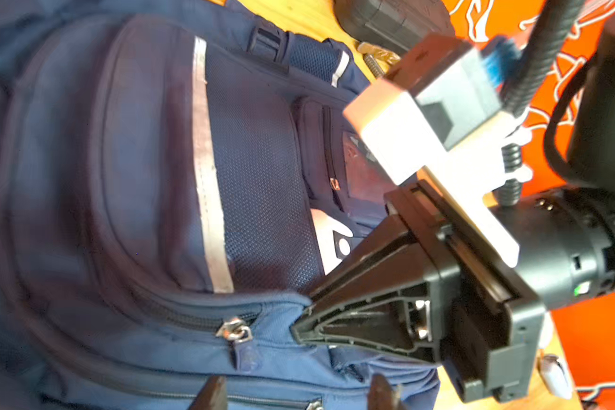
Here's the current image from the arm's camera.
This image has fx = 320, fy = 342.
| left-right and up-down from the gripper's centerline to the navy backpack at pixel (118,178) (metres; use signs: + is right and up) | [-0.092, 0.025] |
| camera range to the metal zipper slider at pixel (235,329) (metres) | 0.162 |
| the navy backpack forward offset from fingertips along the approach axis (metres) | 0.100 |
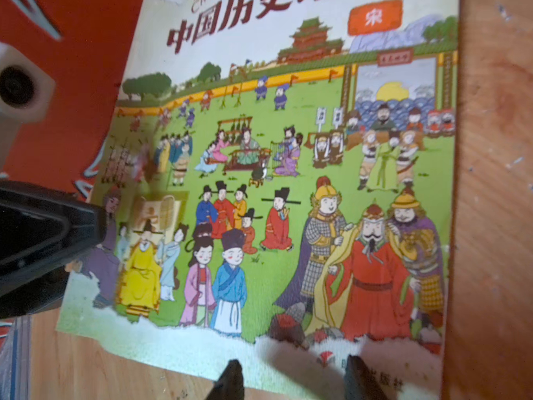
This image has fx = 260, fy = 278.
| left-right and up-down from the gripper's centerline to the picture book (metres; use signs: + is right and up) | [-0.009, 0.045] |
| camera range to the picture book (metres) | 0.125 |
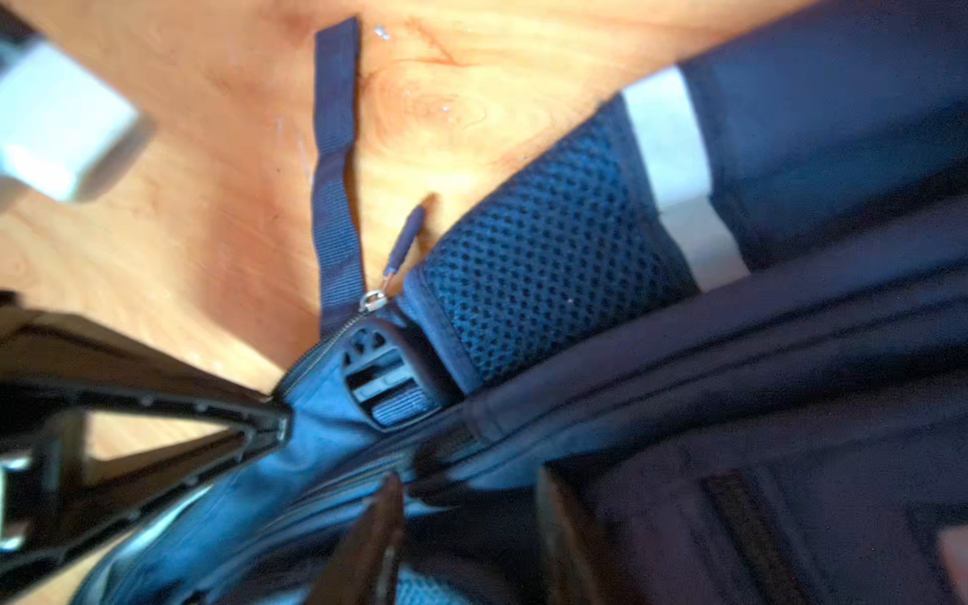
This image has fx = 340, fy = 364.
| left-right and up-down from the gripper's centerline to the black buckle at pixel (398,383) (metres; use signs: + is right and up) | [-0.023, 0.012] |
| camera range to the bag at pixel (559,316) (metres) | 0.094 |
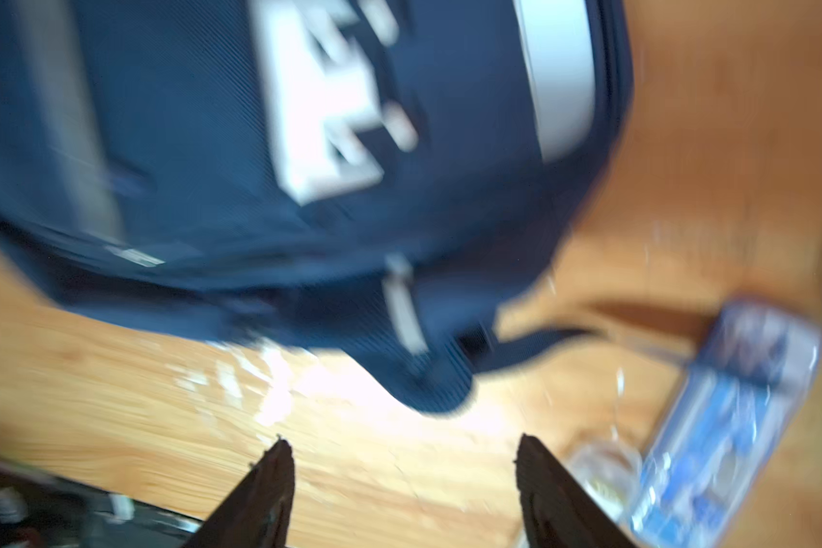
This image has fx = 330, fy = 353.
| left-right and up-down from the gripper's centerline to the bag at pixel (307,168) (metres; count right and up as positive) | [-0.059, 0.049] |
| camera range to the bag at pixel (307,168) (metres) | 0.197 |
